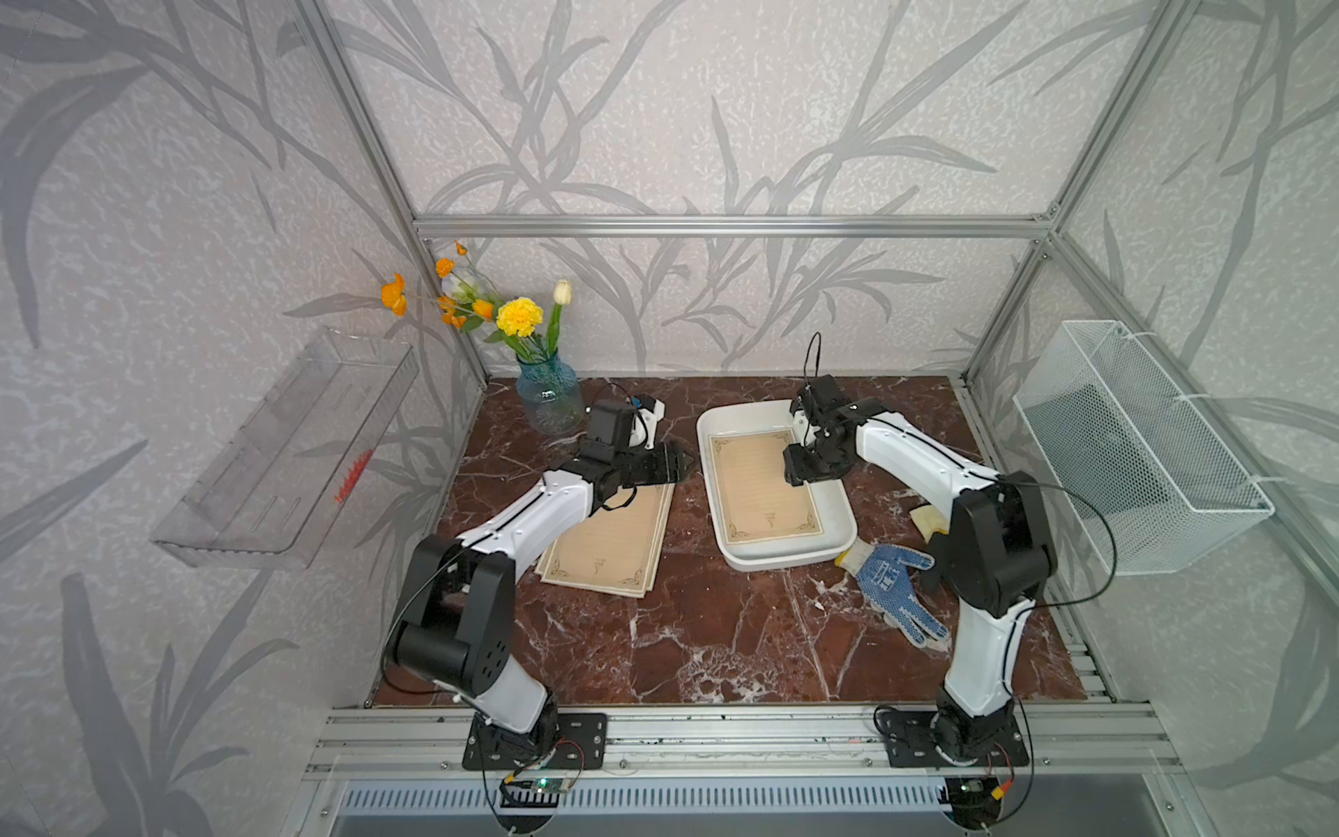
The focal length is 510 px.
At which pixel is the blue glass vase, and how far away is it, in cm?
(548, 391), 103.8 cm
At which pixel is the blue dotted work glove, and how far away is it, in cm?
(883, 571), 91.7 cm
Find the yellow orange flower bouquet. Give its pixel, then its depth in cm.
(464, 295), 101.7 cm
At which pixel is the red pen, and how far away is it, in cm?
(356, 467), 67.9 cm
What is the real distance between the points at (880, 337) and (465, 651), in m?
1.058
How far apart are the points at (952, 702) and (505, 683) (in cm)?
55.0
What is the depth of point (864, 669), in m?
0.822
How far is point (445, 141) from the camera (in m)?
0.862
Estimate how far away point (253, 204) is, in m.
0.650
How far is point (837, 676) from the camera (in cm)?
81.2
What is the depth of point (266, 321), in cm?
66.8
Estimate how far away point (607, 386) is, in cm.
121.4
